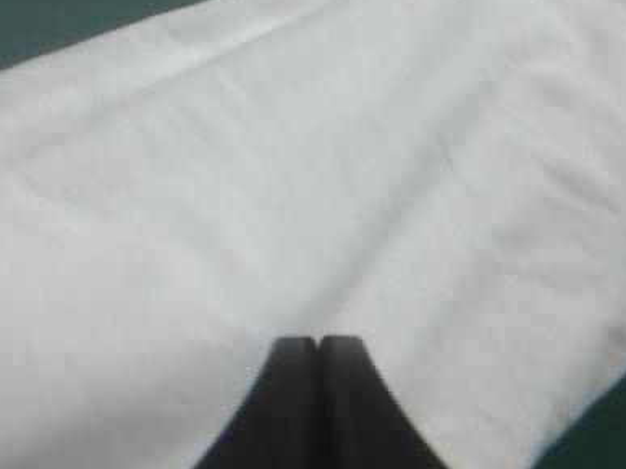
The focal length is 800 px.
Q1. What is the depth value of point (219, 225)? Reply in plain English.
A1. Roughly 20.6 cm.

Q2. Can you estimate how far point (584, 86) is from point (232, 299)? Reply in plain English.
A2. roughly 15.0 cm

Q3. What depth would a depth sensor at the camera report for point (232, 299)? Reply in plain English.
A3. 20.3 cm.

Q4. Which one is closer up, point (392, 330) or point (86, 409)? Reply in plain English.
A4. Closer: point (86, 409)

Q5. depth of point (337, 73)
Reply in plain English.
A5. It's roughly 23.4 cm from the lens.

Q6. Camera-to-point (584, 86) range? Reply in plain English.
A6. 27.3 cm or so.

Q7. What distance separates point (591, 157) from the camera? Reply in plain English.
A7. Roughly 26.4 cm from the viewpoint.

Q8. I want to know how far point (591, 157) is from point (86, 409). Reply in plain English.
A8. It's about 17.6 cm.

